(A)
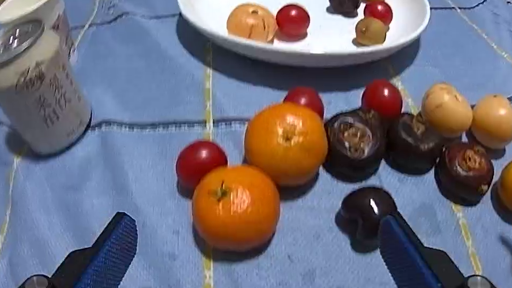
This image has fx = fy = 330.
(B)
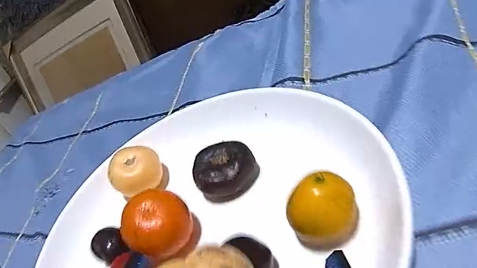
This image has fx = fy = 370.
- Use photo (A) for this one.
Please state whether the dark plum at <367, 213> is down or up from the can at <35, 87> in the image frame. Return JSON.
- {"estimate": "down"}
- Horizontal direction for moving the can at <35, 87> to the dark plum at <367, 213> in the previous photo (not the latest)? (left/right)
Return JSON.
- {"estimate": "right"}
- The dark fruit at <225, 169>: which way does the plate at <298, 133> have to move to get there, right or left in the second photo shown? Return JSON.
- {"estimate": "left"}
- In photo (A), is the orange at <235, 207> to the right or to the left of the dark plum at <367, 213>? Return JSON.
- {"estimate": "left"}
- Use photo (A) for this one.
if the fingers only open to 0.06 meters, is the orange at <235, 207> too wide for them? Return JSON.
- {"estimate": false}
